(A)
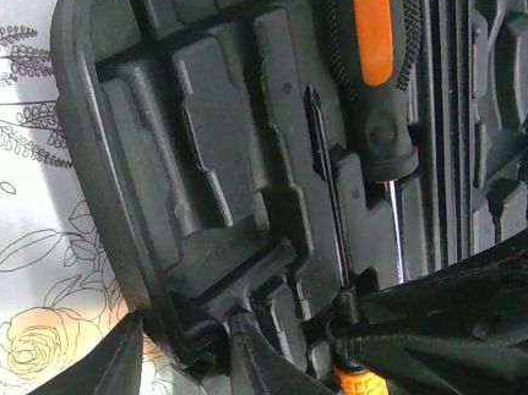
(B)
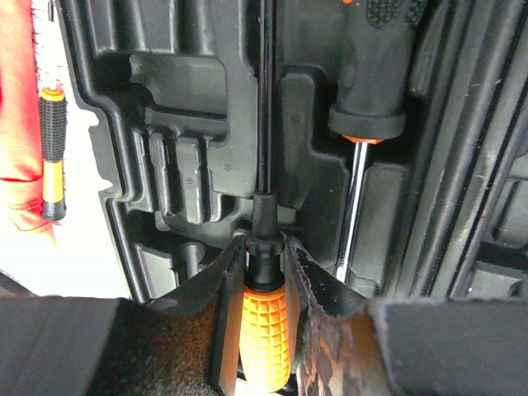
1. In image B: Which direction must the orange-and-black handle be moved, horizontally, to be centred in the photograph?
right
